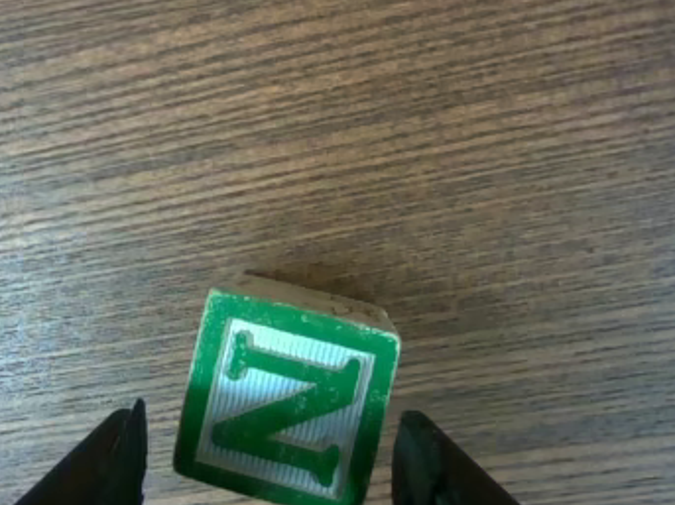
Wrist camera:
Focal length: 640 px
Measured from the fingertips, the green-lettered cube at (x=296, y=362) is 1.3 cm away.
